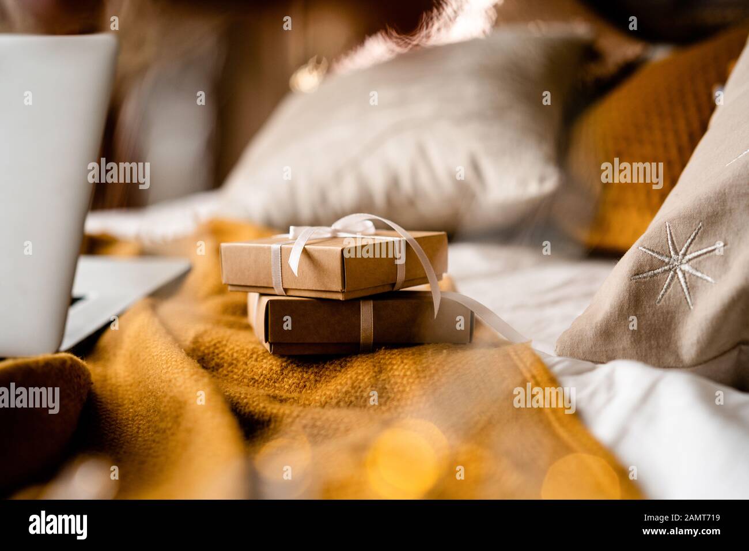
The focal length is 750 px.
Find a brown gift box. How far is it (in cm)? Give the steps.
Position in the image: (329, 266)
Opposite edges: (221, 271), (446, 261)
Apparent size = √((446 − 221)² + (271 − 261)²) = 225 px
True size ≈ 15.0 cm
Distance from the camera = focal length × true size ÷ apparent size = 750 × 15.0 ÷ 225 = 50.0 cm
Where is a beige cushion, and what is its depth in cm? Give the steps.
Position in the image: (416, 139)
Opposite edges: (224, 189), (563, 99)
Apparent size = √((563 − 224)² + (189 − 99)²) = 351 px
True size ≈ 38.7 cm
Distance from the camera = focal length × true size ÷ apparent size = 750 × 38.7 ÷ 351 = 82.7 cm
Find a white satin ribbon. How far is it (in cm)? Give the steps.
Position in the image: (367, 228)
Opposite edges: (291, 230), (526, 340)
Apparent size = √((526 − 291)² + (340 − 230)²) = 259 px
True size ≈ 18.4 cm
Distance from the camera = focal length × true size ÷ apparent size = 750 × 18.4 ÷ 259 = 53.3 cm
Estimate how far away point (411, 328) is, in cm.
51.3
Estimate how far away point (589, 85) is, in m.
0.900
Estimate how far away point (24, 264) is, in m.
0.498
